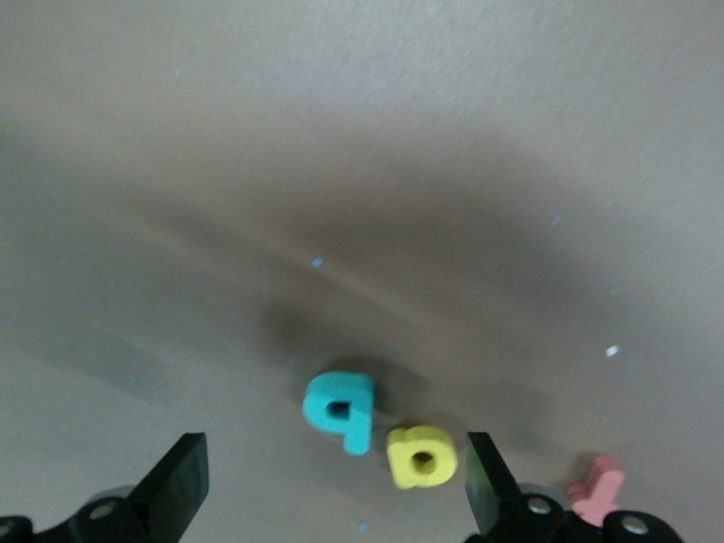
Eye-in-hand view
Q: From the surface at (121, 448), how far is the surface at (369, 456)?
Options: 7.3 centimetres | 10.5 centimetres
A: 10.5 centimetres
Q: How far into the scene is the surface at (431, 352), counting from the camera?
Options: 65.2 centimetres | 25.1 centimetres | 40.5 centimetres | 15.6 centimetres
A: 15.6 centimetres
Q: How far into the scene is the surface at (369, 456), counting from the camera?
Options: 17.7 centimetres | 11.0 centimetres
A: 17.7 centimetres
Q: Give me the depth of the surface at (370, 54).
Options: 7.3 centimetres | 4.4 centimetres | 12.2 centimetres | 2.6 centimetres
A: 12.2 centimetres
Q: Tell me the distance between the camera and the surface at (567, 112).
Options: 7.7 centimetres | 12.4 centimetres | 4.8 centimetres | 19.9 centimetres
A: 12.4 centimetres
Q: How far off is the surface at (361, 226) from whoever took this picture?
Options: 14.0 centimetres | 7.4 centimetres
A: 14.0 centimetres
Q: Checking: how far is the surface at (604, 172) from the surface at (370, 54)?
Options: 7.6 centimetres | 11.2 centimetres
A: 7.6 centimetres
Q: Which sits further from the lens, the surface at (604, 172) or the surface at (121, 448)?
Options: the surface at (121, 448) | the surface at (604, 172)
A: the surface at (121, 448)
